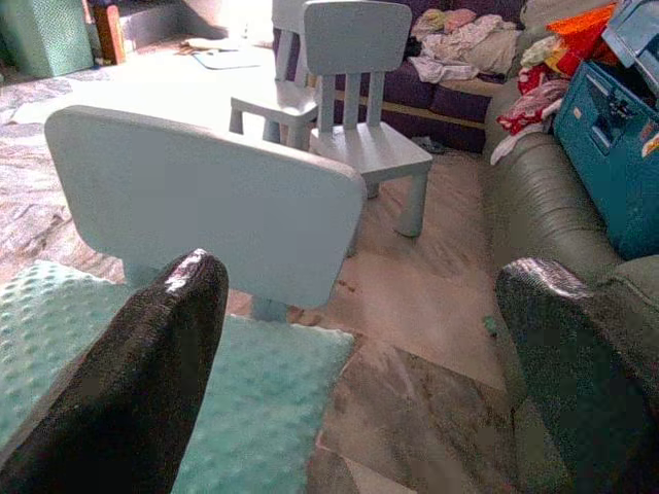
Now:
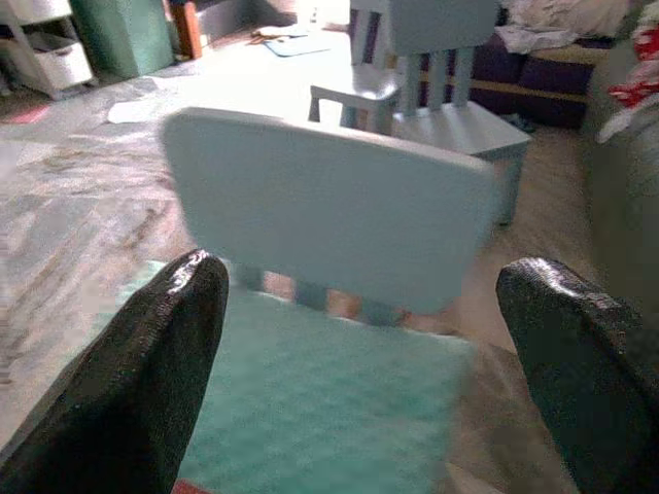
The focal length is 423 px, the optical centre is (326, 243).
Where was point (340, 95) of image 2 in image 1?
[259, 108]
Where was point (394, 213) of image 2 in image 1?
[276, 213]
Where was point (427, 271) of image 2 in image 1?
[308, 268]
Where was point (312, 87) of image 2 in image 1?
[232, 99]
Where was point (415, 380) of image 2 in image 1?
[293, 368]
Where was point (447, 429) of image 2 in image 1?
[319, 411]
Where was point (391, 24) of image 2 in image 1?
[305, 44]
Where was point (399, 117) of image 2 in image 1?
[315, 133]
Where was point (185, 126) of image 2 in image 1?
[72, 123]
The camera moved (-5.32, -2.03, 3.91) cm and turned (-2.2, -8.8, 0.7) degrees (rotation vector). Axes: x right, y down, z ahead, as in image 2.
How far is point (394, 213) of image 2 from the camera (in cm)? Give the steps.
In image 1: (276, 213)
Lens distortion: small
With the camera's turn undone = (276, 213) rotated by (2.2, 8.8, -0.7) degrees = (341, 197)
Parallax in x = 341 - 394 = -53 px
Pixels from centre = 341 - 326 = 15 px
Depth = (focal length × move right - pixels from centre × move ahead) / parallax = (423 × (-5.32) - 15 × 3.91) / (-53) = (-2250.36 - 58.65) / (-53) = -2309.01 / (-53) = 43.6 cm
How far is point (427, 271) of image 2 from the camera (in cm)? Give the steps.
In image 1: (308, 268)
Lens distortion: small
With the camera's turn undone = (308, 268) rotated by (2.2, 8.8, -0.7) degrees = (373, 252)
Parallax in x = 373 - 427 = -54 px
Pixels from centre = 373 - 326 = 47 px
Depth = (focal length × move right - pixels from centre × move ahead) / parallax = (423 × (-5.32) - 47 × 3.91) / (-54) = (-2250.36 - 183.77) / (-54) = -2434.13 / (-54) = 45.1 cm
